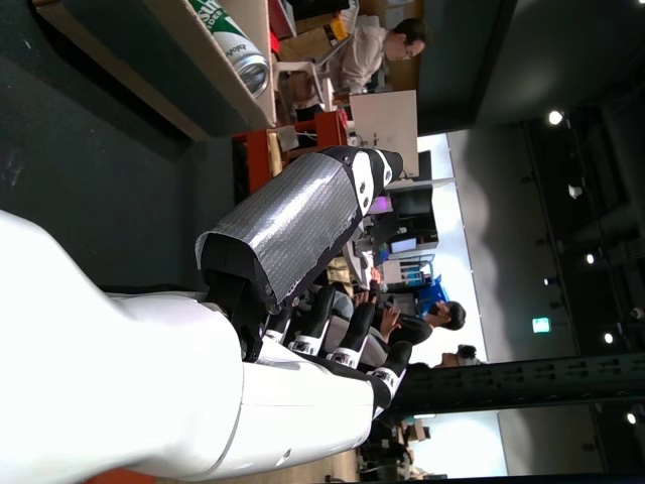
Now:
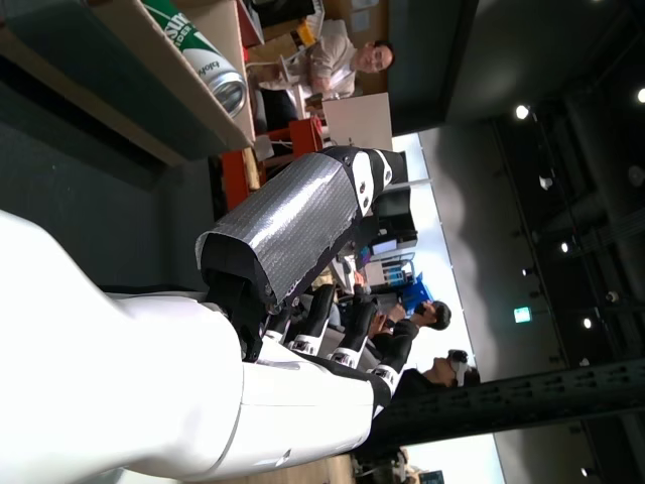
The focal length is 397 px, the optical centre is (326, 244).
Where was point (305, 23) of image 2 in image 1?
[339, 18]
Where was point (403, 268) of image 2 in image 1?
[422, 269]
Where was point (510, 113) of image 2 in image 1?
[543, 118]
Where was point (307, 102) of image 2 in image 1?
[335, 95]
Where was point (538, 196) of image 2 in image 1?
[566, 204]
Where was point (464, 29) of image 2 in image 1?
[500, 30]
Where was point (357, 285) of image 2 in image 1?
[373, 281]
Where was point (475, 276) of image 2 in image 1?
[495, 282]
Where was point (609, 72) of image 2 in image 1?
out of view
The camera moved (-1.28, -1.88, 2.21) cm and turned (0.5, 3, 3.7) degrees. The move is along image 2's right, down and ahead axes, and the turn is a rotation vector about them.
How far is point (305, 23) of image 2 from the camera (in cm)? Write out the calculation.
Match in image 1: (339, 18)
Lens distortion: small
Corrected for the turn = (339, 18) rotated by (-0.5, -3, -3.7) degrees = (304, 23)
Shift in x = 304 - 305 = -1 px, too small to triangulate
Estimated depth ≈ 362.4 cm
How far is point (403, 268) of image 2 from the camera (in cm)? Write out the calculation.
Match in image 1: (422, 269)
Lens distortion: small
Corrected for the turn = (422, 269) rotated by (-0.5, -3, -3.7) degrees = (402, 267)
Shift in x = 402 - 403 = -1 px, too small to triangulate
Estimated depth ≈ 548.1 cm
